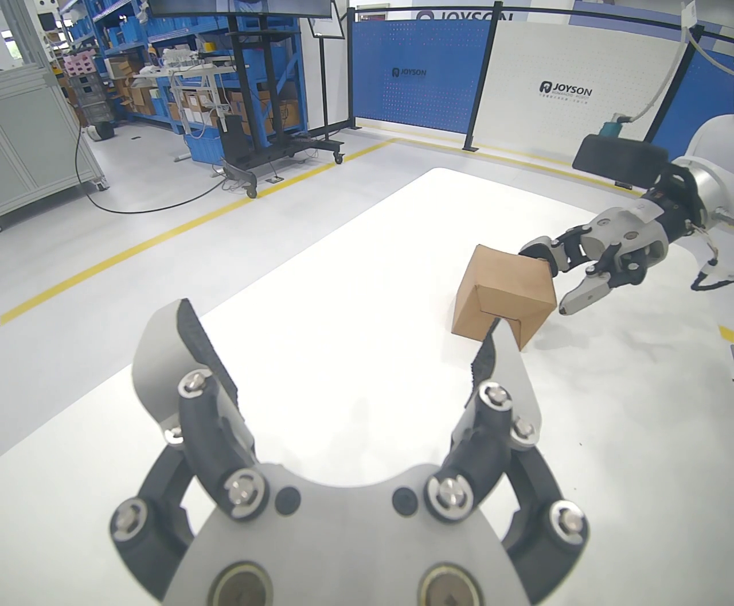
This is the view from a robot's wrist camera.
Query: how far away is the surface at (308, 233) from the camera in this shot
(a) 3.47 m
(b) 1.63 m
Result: b
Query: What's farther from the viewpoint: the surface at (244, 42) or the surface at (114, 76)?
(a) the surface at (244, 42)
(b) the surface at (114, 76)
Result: b
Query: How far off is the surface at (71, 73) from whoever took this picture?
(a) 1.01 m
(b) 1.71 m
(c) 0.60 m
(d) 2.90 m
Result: d
